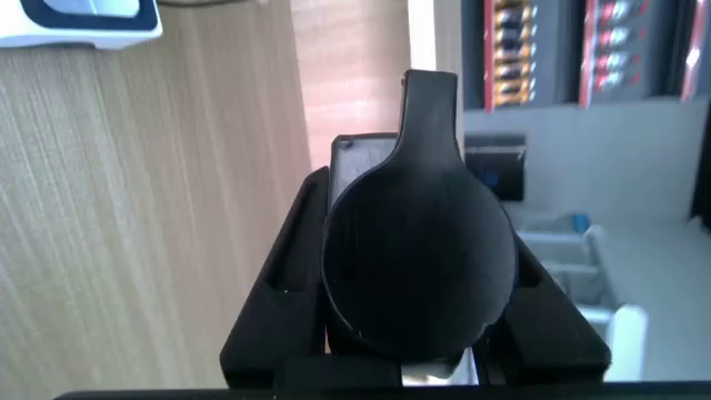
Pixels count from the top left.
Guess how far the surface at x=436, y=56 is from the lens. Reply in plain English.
Roughly 32.1 centimeters.
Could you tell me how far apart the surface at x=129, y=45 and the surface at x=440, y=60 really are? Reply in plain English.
28.3 centimeters
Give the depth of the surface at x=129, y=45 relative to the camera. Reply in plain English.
That's 32.0 centimeters.
